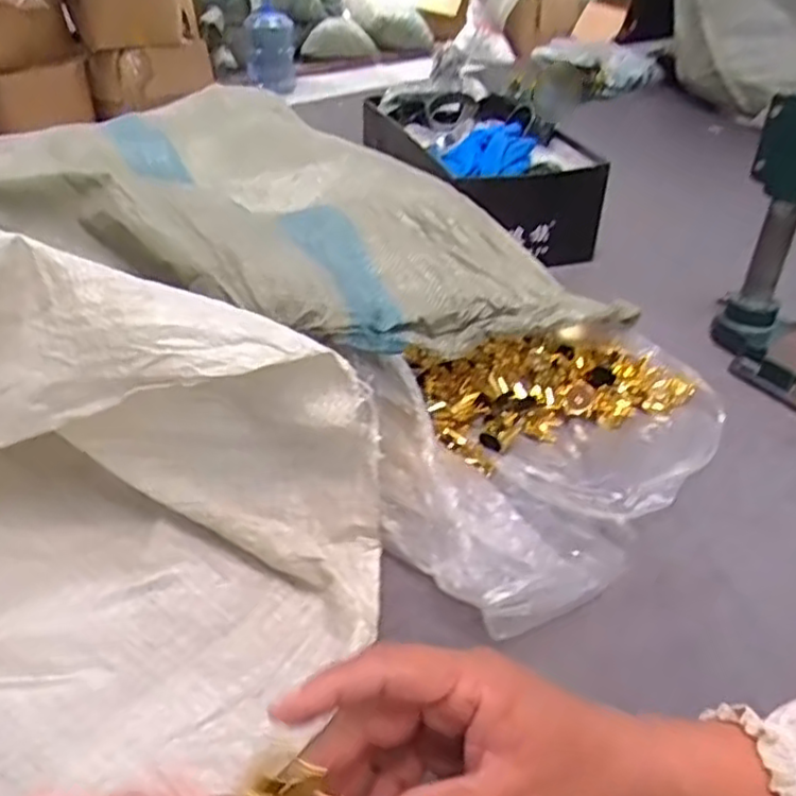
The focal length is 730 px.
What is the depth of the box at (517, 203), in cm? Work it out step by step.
Edges: (366, 98), (594, 251)
Actual size ≈ 34.1 cm
Apparent size = √((594 − 366)² + (251 − 98)²) = 275 px
Distance from the camera = focal length × actual size / apparent size = 730 × 34.1 / 275 = 90.5 cm
